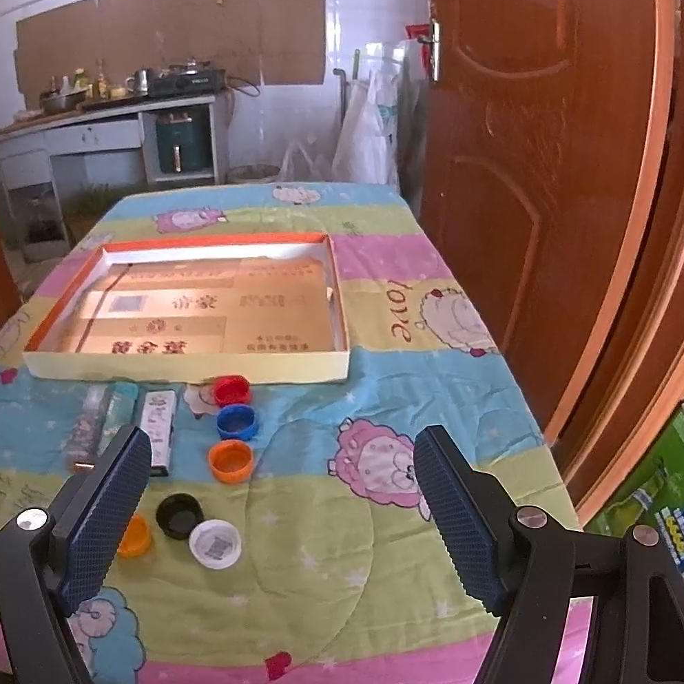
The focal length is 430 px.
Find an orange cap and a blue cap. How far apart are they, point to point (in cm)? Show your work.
Orange cap: at (230, 460), depth: about 28.7 cm
Blue cap: at (237, 423), depth: about 31.5 cm
Difference in the image plane: about 2.1 cm
Depth difference = 31.5 - 28.7 = 2.8 cm
Total distance = sqrt(difference in the image plane^2 + depth difference^2) = sqrt(2.1^2 + 2.8^2) = 3.5 cm
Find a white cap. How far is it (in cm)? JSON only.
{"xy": [215, 541], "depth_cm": 23.3}
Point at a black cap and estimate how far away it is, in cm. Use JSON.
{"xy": [180, 513], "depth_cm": 24.8}
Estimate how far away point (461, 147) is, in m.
0.936
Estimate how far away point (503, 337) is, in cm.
82.8
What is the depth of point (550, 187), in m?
0.601
